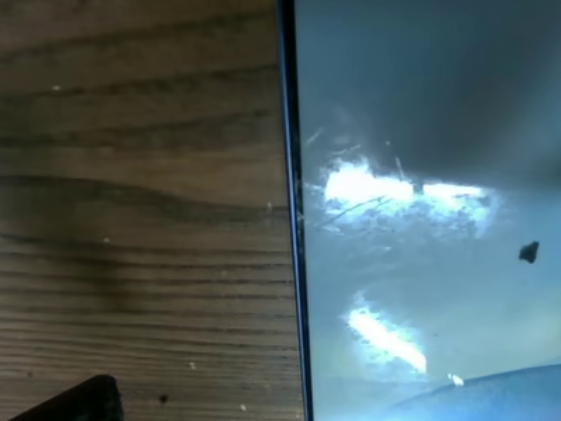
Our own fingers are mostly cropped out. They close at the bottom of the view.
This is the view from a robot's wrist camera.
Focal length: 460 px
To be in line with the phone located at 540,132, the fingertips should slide 2.7 centimeters right.
